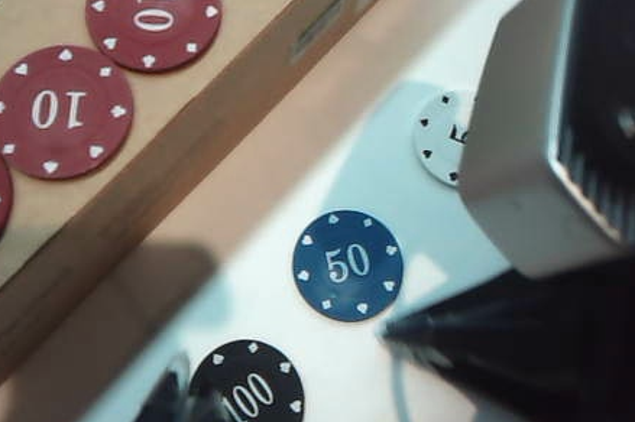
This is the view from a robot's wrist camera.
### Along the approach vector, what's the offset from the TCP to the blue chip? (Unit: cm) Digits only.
11.8

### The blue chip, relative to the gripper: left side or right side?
right

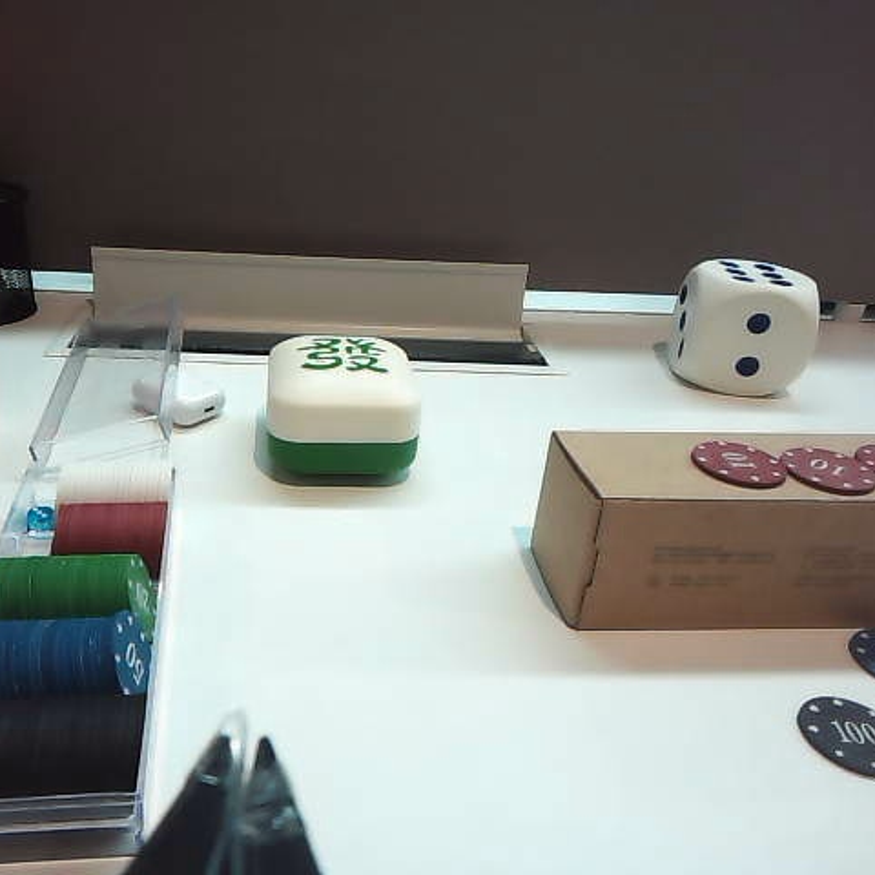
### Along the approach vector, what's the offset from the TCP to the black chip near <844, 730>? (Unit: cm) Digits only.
16.2

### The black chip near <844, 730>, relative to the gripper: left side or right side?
right

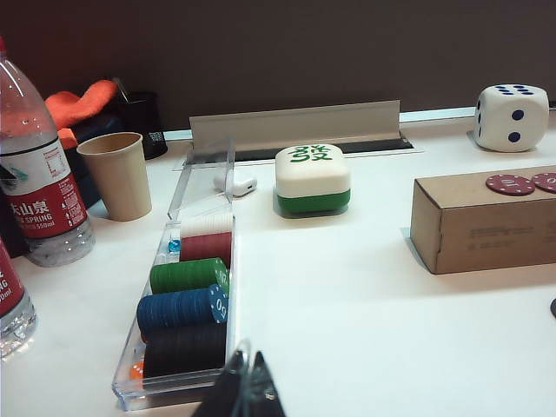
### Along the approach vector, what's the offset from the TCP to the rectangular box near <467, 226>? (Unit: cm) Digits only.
22.2

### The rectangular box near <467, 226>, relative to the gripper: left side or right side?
right

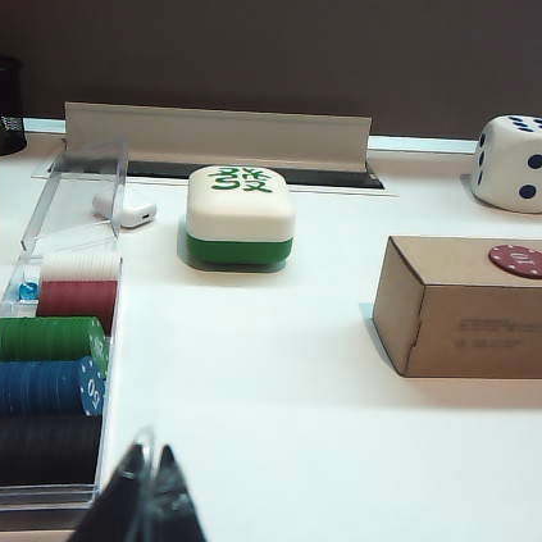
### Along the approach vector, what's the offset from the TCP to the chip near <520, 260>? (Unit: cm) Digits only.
24.5

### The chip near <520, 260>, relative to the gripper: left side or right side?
right

